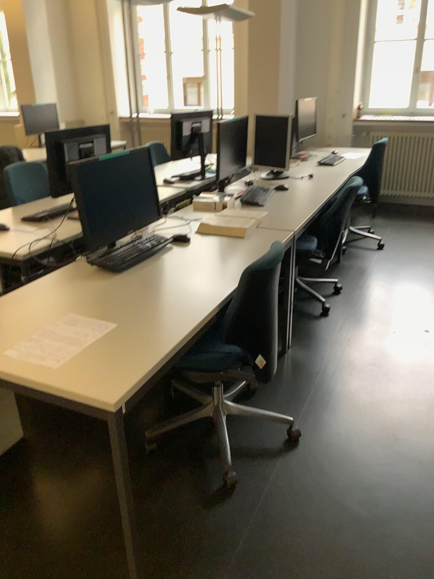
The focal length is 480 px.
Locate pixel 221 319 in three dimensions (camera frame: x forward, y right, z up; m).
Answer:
(1.81, 0.02, -0.13)

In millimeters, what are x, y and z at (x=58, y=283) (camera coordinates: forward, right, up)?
(2041, -667, 2)

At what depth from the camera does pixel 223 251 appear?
2.38 meters

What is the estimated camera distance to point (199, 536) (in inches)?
67.6

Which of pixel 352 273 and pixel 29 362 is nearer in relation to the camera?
pixel 29 362

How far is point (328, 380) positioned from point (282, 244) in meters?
0.79

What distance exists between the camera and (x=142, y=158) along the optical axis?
7.42ft

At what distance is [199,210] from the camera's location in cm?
317

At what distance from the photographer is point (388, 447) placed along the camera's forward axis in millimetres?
2094

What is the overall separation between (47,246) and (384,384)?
1934mm

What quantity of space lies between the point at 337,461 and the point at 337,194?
2.01 m

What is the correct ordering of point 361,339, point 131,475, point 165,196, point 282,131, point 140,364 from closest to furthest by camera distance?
point 140,364 < point 131,475 < point 361,339 < point 165,196 < point 282,131

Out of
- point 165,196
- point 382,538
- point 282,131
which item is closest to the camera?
point 382,538

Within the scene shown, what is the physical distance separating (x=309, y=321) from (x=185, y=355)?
56.1 inches

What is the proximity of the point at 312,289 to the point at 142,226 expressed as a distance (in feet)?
5.56

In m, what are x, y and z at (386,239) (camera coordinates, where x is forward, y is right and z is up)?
(4.81, 1.70, 0.43)

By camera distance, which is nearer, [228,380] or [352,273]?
[228,380]

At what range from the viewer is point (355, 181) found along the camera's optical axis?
4.00 meters

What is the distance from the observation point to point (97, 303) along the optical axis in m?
1.85

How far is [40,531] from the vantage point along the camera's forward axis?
175cm

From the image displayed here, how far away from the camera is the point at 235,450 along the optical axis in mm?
2107

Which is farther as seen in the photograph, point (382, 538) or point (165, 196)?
point (165, 196)

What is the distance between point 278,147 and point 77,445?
2.81 m
